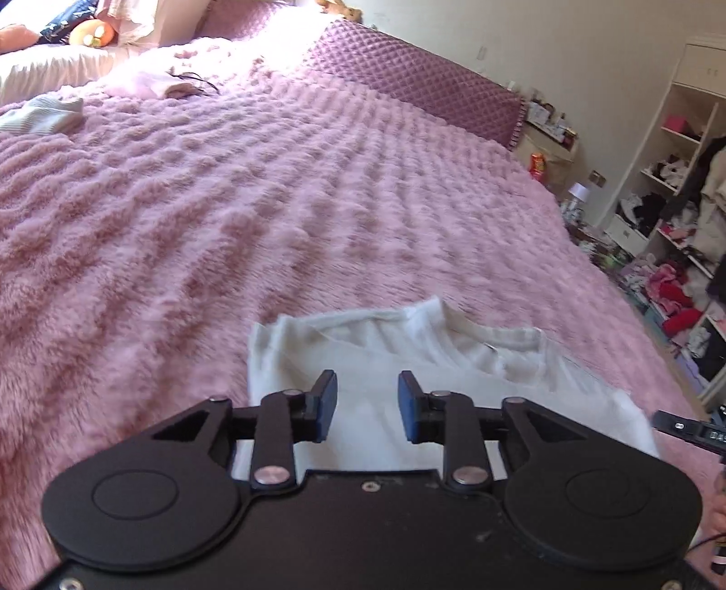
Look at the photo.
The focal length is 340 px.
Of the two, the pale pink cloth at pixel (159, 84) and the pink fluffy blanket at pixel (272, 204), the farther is the pale pink cloth.
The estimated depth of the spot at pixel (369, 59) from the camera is 56 inches.
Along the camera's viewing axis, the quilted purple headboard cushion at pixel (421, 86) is 59 inches out.
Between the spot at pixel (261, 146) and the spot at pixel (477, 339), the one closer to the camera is the spot at pixel (477, 339).
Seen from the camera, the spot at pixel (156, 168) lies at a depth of 14 inches.
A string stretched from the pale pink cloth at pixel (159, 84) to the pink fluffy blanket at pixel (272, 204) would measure 28 inches.
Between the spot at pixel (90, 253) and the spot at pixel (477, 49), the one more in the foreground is the spot at pixel (90, 253).
